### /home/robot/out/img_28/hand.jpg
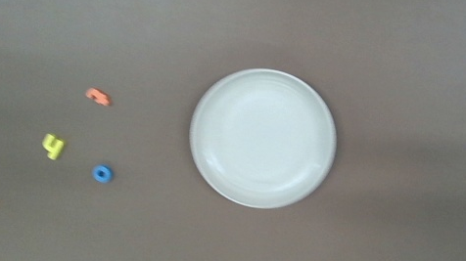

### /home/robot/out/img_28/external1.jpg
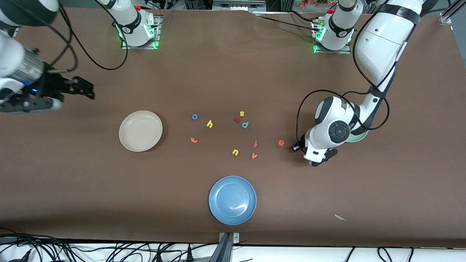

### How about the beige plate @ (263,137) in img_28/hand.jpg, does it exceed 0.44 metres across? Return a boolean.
false

